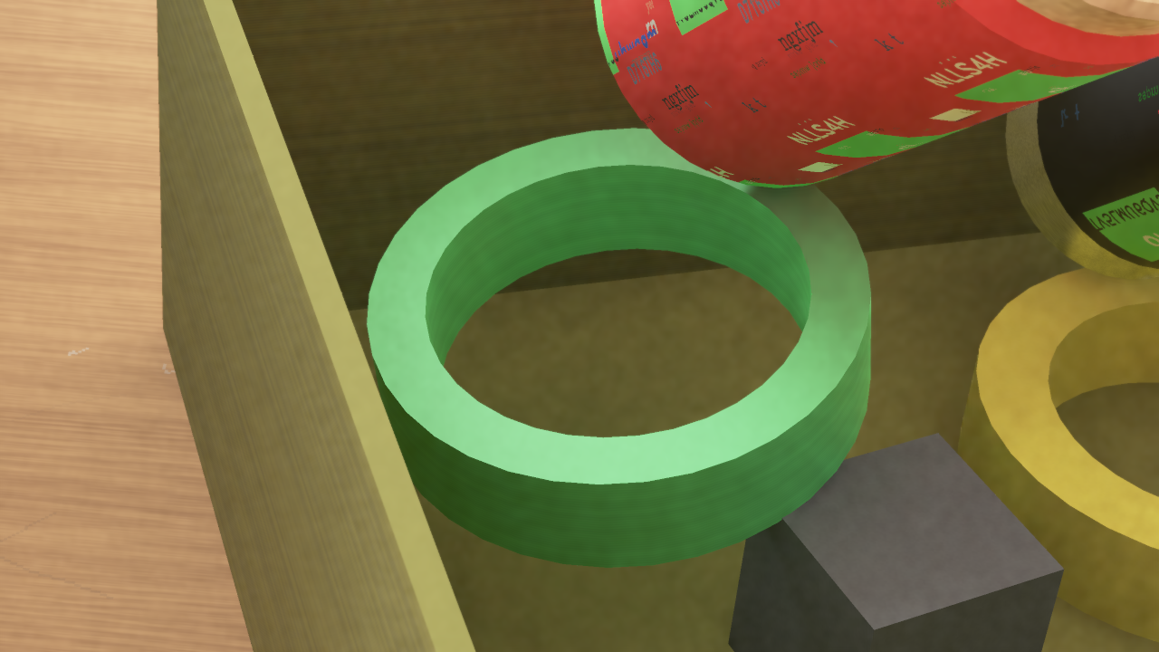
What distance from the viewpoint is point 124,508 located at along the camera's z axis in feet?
1.751

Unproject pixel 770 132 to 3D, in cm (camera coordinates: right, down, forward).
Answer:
(3.6, -3.6, 46.8)

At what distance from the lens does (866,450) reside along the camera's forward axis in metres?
0.566

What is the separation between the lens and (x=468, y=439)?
18.43 inches

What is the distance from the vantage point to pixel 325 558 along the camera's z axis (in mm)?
412

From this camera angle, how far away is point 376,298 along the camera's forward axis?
497 mm

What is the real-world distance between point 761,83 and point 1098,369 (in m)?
0.171

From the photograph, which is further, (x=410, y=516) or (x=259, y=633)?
(x=259, y=633)

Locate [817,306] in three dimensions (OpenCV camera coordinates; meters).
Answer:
(0.046, -0.004, 0.486)

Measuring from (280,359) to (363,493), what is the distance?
0.064 m

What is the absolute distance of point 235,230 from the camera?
1.521 ft

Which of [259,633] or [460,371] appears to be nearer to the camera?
[259,633]

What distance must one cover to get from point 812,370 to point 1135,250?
0.396ft

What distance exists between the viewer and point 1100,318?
57.5 centimetres

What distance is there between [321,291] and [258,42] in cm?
15.0

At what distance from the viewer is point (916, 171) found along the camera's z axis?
616 millimetres

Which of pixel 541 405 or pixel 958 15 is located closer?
pixel 958 15
